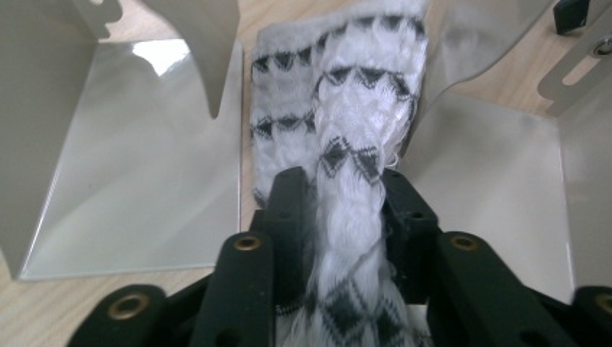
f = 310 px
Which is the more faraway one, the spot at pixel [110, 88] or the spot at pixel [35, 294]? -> the spot at pixel [110, 88]
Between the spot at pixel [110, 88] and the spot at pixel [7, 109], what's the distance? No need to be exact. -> about 51 mm
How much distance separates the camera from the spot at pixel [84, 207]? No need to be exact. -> about 136 mm
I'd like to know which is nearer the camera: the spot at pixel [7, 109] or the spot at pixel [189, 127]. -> the spot at pixel [7, 109]
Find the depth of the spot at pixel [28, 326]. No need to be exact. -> about 115 mm
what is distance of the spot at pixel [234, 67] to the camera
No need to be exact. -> about 180 mm
